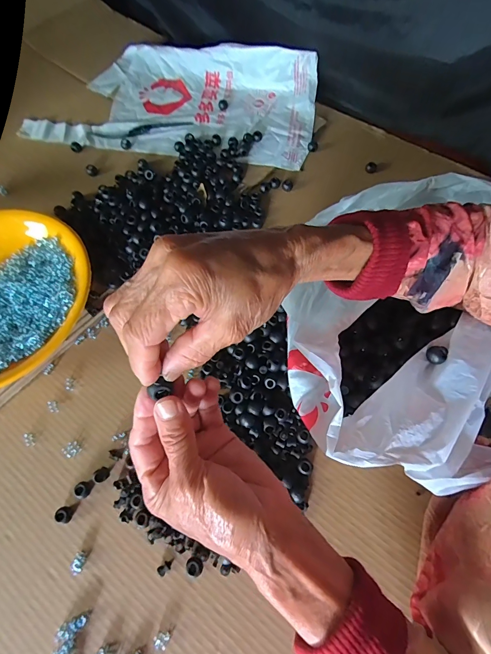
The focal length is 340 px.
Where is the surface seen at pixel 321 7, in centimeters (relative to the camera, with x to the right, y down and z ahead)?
(11.1, -46.1, 49.6)

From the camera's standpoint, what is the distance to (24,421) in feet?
1.224

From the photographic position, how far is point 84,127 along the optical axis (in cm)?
55.4

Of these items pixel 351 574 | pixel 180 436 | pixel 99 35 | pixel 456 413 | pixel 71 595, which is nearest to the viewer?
pixel 180 436

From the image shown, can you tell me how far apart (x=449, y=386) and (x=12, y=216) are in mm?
534

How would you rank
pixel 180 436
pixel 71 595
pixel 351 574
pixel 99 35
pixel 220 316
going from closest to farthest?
pixel 220 316
pixel 180 436
pixel 351 574
pixel 71 595
pixel 99 35

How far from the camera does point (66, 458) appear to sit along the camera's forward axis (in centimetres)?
35.8

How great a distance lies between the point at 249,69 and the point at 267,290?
1.878 feet

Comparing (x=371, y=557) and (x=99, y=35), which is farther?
(x=99, y=35)

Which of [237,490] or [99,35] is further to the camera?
[99,35]

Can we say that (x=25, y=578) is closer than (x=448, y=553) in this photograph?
No

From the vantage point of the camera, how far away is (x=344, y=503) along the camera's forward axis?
1.105 feet

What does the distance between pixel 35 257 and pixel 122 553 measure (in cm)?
35.4

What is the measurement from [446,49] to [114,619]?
742 millimetres

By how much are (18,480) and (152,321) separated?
30.9cm

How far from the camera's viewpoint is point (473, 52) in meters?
0.439

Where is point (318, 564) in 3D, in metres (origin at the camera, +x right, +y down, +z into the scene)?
(0.046, 0.148, 0.213)

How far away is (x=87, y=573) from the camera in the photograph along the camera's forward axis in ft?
1.035

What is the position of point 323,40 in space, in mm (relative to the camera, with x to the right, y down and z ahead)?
(119, -439, 526)

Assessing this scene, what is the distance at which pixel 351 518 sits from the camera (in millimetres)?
331

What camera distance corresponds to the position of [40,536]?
0.330 meters

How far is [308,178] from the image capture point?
52.7 centimetres

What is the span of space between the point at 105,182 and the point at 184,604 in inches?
20.62
